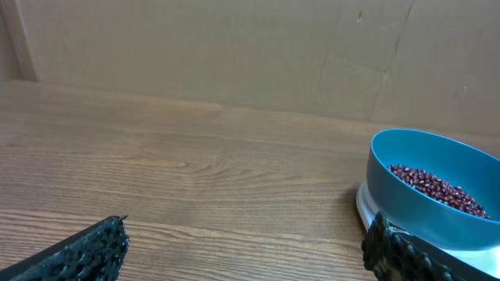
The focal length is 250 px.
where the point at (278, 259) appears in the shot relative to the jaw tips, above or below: below
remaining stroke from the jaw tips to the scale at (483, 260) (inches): 5
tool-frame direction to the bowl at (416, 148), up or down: down
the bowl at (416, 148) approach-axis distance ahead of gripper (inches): 10
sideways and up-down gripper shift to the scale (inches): 10 to the right, 7 down
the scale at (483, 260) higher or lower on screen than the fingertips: lower
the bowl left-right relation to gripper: right
